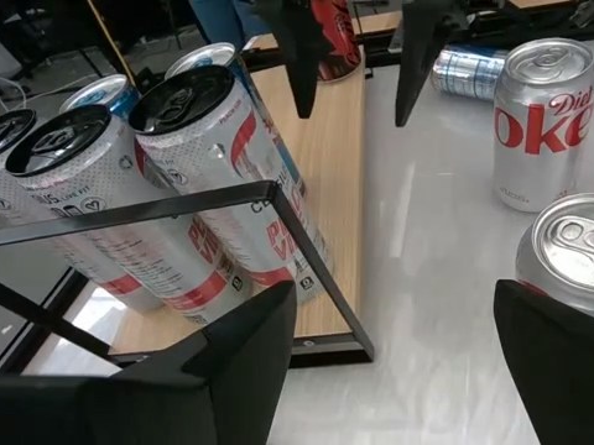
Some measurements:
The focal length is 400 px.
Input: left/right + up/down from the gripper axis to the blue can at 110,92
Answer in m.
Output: In gripper coordinates, pointing the fingers straight at the blue can at 110,92 calls for a shift of 0.183 m to the left and 0.049 m up.
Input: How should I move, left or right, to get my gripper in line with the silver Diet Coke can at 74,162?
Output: I'm going with left.
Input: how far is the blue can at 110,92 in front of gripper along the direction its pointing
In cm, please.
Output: 19.9 cm more.
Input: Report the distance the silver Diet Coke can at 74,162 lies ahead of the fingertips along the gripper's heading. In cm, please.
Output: That'd be 8.1 cm.
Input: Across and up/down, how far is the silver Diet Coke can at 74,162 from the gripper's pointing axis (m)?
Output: Move the gripper 0.137 m to the left and 0.022 m up.
